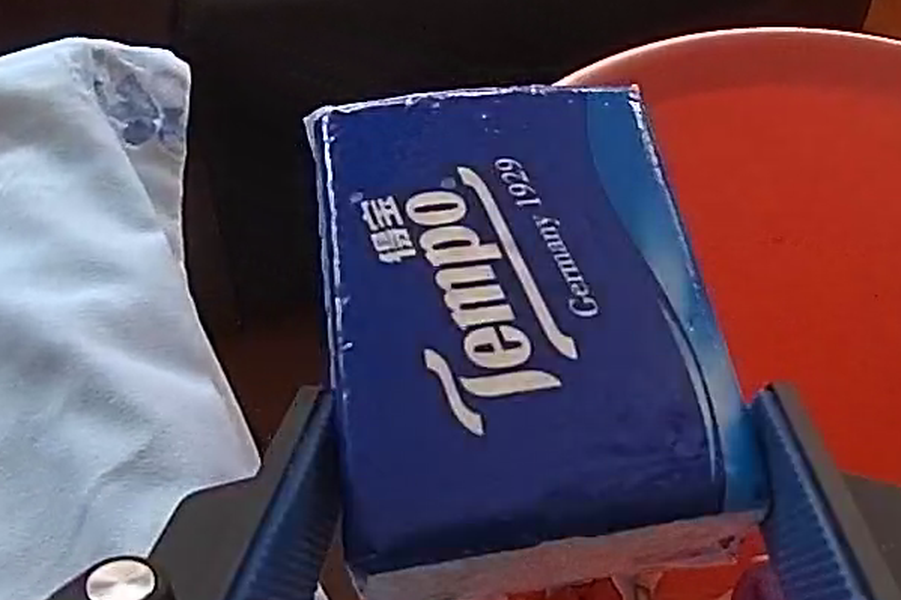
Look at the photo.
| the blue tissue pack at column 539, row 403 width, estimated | 5.0 centimeters |
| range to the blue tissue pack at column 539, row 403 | 10.9 centimeters |
